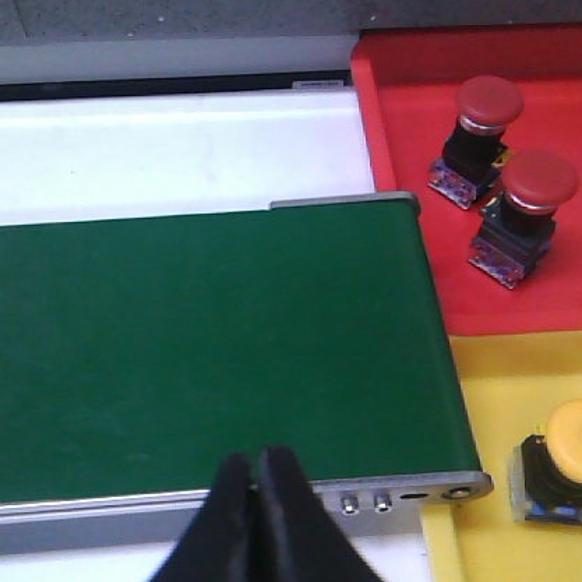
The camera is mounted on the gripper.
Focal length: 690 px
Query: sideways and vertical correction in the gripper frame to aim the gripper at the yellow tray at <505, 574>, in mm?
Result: It's 115 mm right and 156 mm down in the gripper's frame.
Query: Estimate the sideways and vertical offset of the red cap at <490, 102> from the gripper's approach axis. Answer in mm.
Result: To line the gripper up with the red cap at <490, 102> in its own frame, it should move 128 mm right and 48 mm up.
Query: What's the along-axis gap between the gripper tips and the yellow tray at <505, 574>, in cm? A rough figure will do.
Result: Still 16 cm.
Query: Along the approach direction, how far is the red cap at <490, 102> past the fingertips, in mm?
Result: 308 mm forward.
